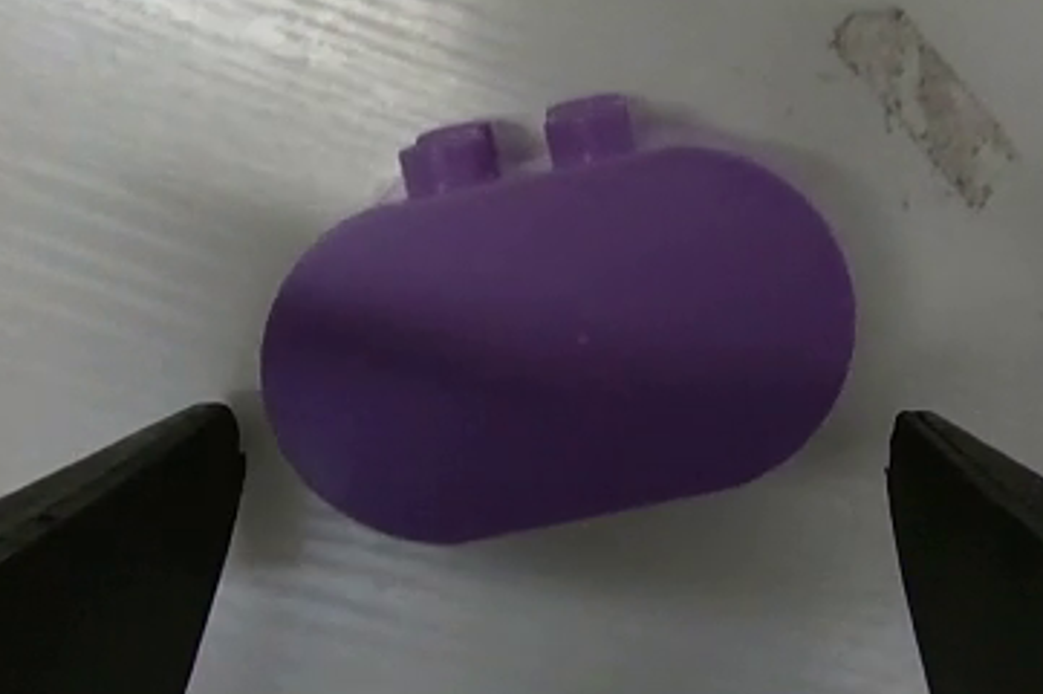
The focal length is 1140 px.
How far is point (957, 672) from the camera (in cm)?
12.1
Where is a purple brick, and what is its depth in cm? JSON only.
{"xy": [564, 339], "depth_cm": 11.7}
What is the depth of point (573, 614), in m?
0.16
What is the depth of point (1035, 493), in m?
0.11
